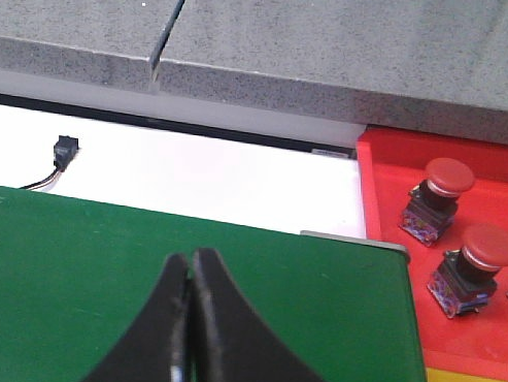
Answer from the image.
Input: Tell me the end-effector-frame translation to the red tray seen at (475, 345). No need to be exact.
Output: 21 cm right, 20 cm down and 22 cm forward
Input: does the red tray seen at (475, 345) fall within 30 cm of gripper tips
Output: no
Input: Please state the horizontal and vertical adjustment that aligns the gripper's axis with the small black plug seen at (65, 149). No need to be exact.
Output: 13 cm left and 10 cm down
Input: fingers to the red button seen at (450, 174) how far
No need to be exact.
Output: 37 cm
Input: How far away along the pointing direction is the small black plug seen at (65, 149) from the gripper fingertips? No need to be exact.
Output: 38 cm
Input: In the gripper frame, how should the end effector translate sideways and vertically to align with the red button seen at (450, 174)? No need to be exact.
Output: 21 cm right and 9 cm down
